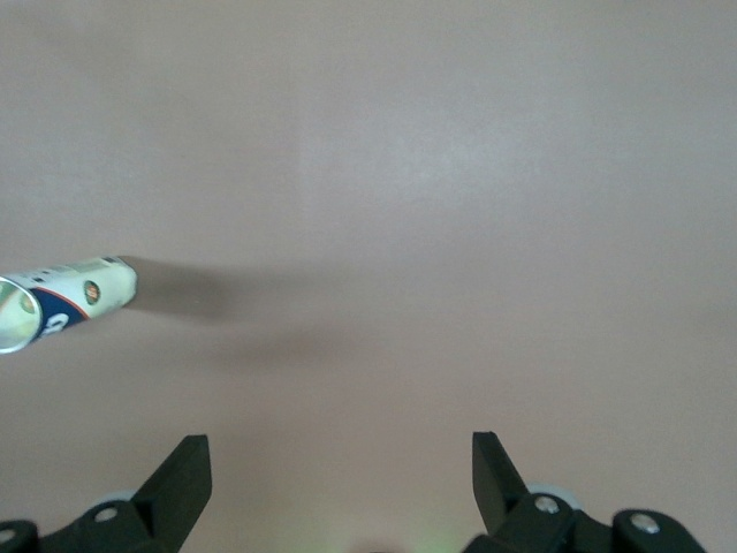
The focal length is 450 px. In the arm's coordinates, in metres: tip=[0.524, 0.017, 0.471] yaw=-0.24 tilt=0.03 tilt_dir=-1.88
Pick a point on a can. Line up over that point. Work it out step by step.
Can: pixel (65, 301)
Spot straight below the gripper: (361, 271)
Gap right in the picture ≈ -0.309 m
Gap up in the picture ≈ -0.004 m
Picture right, in the arm's axes = (cos(yaw), sin(yaw)) = (cos(-0.24), sin(-0.24)) = (0.971, -0.238)
Picture up, in the arm's axes = (-sin(yaw), cos(yaw)) = (0.238, 0.971)
Move = gap right × picture right + gap up × picture up = -0.309 × (0.971, -0.238) + (-0.004) × (0.238, 0.971) = (-0.301, 0.070) m
New position = tip + move = (0.524, 0.017) + (-0.301, 0.070) = (0.223, 0.087) m
Distance to move = √((-0.301)² + 0.070²) = 0.309 m
Already lined up (within 0.02 m)? 0.309 ≥ 0.02, so no
